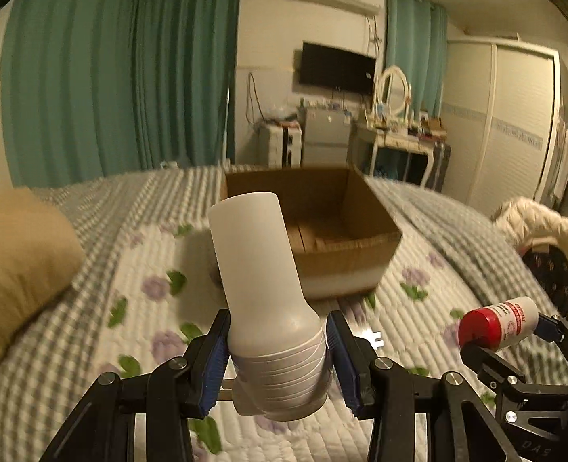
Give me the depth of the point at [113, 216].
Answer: about 16.1 in
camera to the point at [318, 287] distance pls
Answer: about 11.5 in
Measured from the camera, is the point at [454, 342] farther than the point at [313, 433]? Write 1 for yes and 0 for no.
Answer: 1
